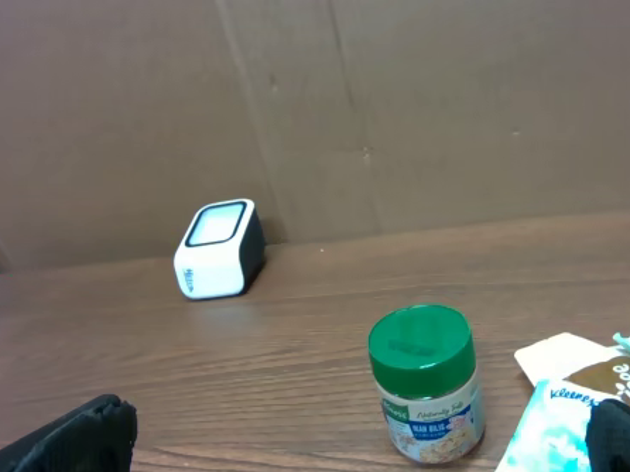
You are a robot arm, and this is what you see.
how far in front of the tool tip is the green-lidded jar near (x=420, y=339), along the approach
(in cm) Counting only the direction the gripper points, the green-lidded jar near (x=420, y=339) is ahead of the jaw tips by 16.2 centimetres.
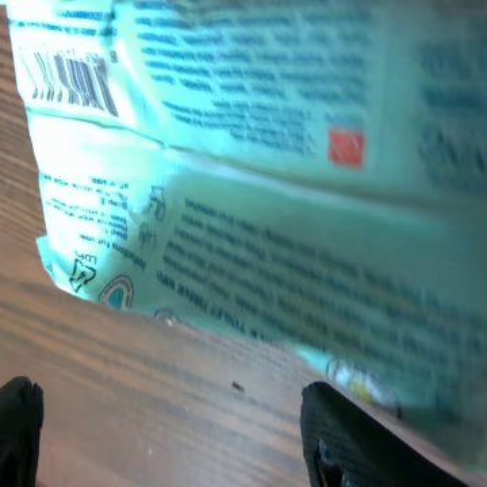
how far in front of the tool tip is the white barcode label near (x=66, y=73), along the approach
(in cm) Counting only the direction the gripper points, the white barcode label near (x=66, y=73) is ahead of the jaw tips by 1.9 centimetres.
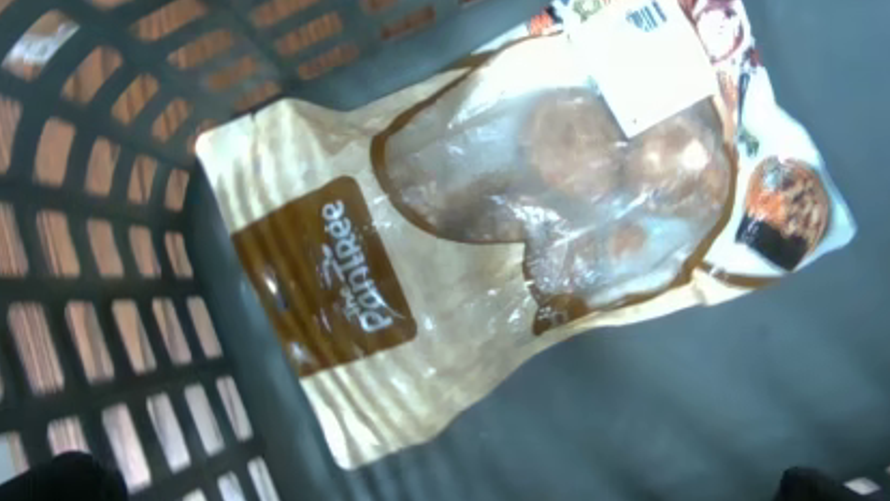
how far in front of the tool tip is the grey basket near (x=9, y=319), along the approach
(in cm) Counting only the direction the gripper points, the grey basket near (x=9, y=319) is ahead of the jaw tips by 9.3 centimetres.
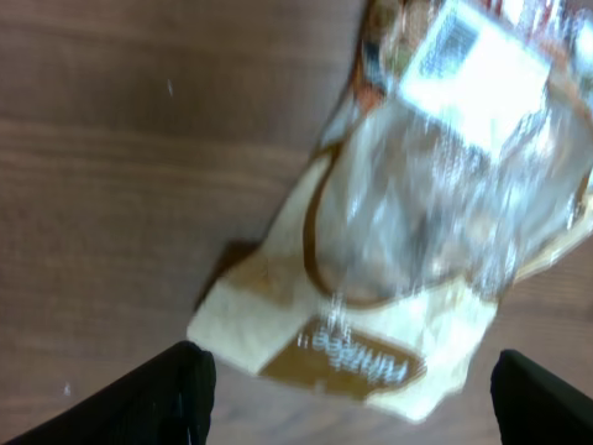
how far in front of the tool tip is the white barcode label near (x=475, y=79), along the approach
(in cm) Counting only the direction the gripper points, the white barcode label near (x=475, y=79) is ahead of the jaw tips by 9.0 centimetres.
